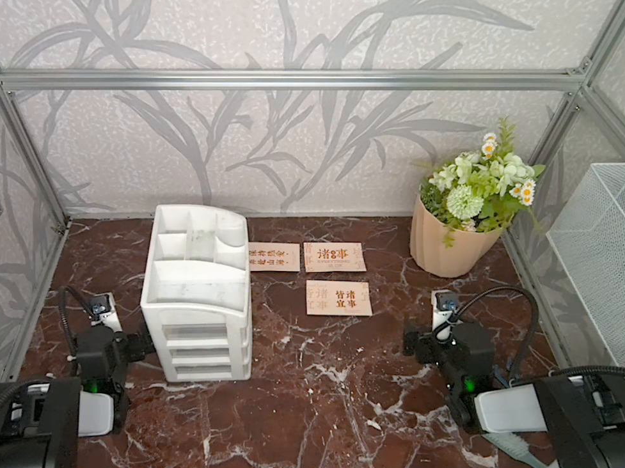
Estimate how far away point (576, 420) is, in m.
0.486
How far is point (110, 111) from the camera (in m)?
1.038
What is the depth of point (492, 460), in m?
0.849
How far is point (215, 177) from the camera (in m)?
1.188
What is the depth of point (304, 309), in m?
1.050
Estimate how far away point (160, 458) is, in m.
0.849
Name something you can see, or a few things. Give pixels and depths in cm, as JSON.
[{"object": "beige flower pot", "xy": [430, 253], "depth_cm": 103.9}, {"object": "white green artificial flowers", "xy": [482, 190], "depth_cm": 84.2}]
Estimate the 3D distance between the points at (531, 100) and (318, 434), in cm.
84.0
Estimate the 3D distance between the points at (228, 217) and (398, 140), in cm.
48.2
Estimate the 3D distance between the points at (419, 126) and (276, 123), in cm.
32.5
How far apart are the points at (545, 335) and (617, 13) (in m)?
0.641
